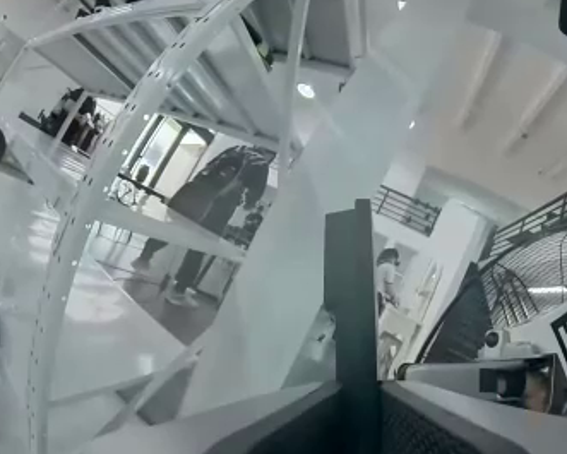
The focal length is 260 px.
How far from the camera would you say the point at 226,400 is?
around 670 mm
Between the point at 473,425 and the spot @ 350,298, what's the distance?
around 66 mm
In this image, which is closer: the spot @ 350,298 or the point at 473,425?
the point at 473,425
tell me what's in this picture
a tilted, mostly grey view of a bright indoor space with white metal framing on the left, a couple of people in the background, and dark gripper-like parts up front.
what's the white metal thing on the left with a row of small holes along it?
part of a metal frame
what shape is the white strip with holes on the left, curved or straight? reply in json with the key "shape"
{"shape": "curved"}
